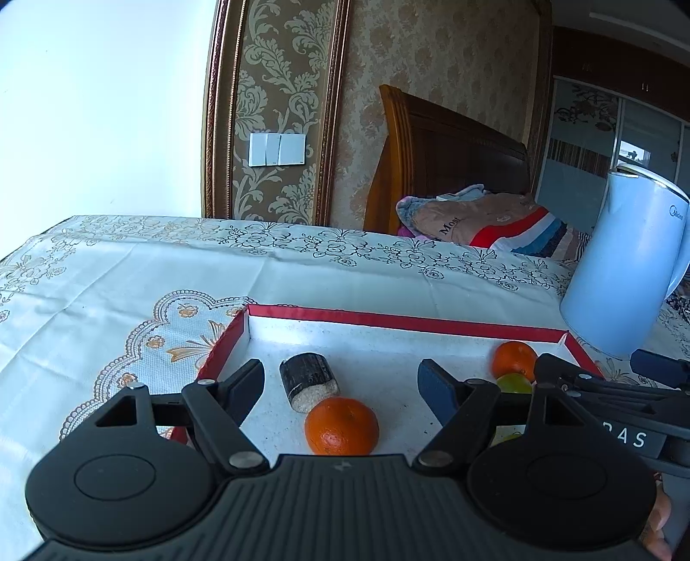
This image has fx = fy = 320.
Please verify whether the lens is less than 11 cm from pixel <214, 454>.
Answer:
Yes.
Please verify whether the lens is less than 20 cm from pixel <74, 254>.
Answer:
No.
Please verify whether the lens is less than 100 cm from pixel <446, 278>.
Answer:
Yes.
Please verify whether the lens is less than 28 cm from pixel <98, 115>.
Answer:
No.
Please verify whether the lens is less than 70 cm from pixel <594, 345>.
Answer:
Yes.
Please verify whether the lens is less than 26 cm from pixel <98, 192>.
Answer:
No.
